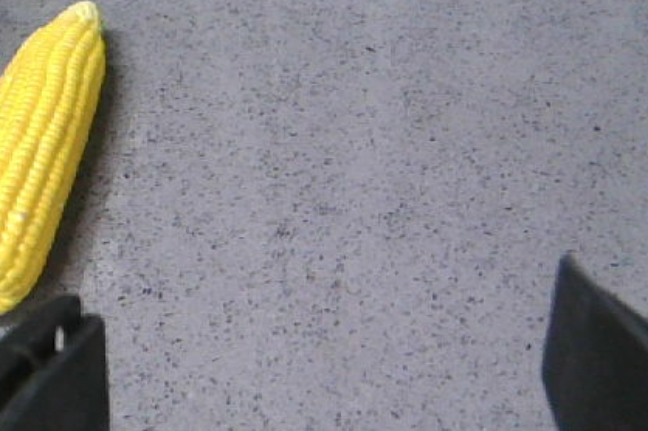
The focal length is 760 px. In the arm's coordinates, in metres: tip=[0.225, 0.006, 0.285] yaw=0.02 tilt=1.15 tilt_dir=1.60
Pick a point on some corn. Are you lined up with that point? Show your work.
Corn: at (14, 169)
Where the gripper would land if lowered straight down: below the image
Offset right in the image: about -0.128 m
Offset up in the image: about 0.153 m
Image right, in the arm's axes = (cos(yaw), sin(yaw)) = (cos(0.02), sin(0.02)) = (1.000, 0.020)
Image up, in the arm's axes = (-sin(yaw), cos(yaw)) = (-0.020, 1.000)
Move = offset right * image right + offset up * image up = -0.128 * (1.000, 0.020) + 0.153 * (-0.020, 1.000) = (-0.131, 0.150) m
New position = tip + move = (0.225, 0.006) + (-0.131, 0.150) = (0.094, 0.156) m
Distance to move = sqrt((-0.131)^2 + 0.150^2) = 0.199 m
Lined up (within 0.02 m)? 0.199 >= 0.02, so no
